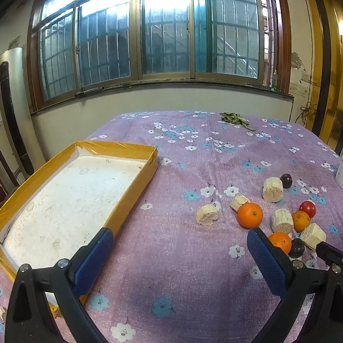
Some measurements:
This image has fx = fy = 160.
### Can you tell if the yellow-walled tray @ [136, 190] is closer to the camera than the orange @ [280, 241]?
No.

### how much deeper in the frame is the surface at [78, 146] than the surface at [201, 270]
21.0 cm.

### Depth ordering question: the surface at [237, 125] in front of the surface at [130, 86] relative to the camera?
Yes.

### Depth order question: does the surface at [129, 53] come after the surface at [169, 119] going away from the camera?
Yes.

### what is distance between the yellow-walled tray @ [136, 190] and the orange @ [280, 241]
20.5 cm.

